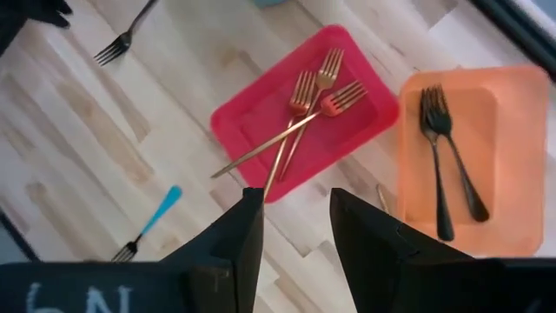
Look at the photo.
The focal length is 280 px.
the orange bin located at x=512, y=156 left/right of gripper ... right
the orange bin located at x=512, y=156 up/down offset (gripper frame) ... 60 millimeters down
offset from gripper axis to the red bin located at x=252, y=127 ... 44 millimeters left, then 46 millimeters down
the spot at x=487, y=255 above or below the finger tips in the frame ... below
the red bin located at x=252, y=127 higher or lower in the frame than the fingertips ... higher
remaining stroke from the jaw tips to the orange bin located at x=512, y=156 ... 203 millimeters
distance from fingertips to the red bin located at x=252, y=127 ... 287 millimeters
